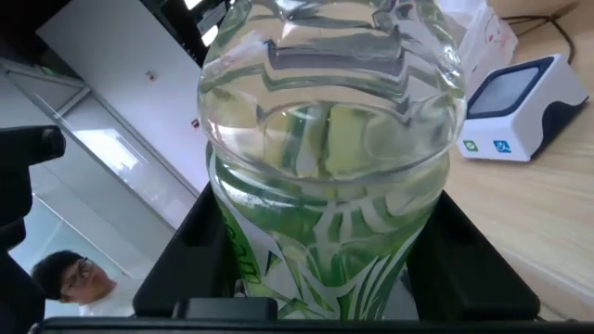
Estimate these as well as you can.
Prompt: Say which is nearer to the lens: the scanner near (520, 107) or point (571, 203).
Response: point (571, 203)

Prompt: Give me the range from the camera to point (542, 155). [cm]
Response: 33.6 cm

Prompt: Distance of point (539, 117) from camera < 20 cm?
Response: no

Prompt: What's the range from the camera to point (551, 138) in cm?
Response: 34.2 cm

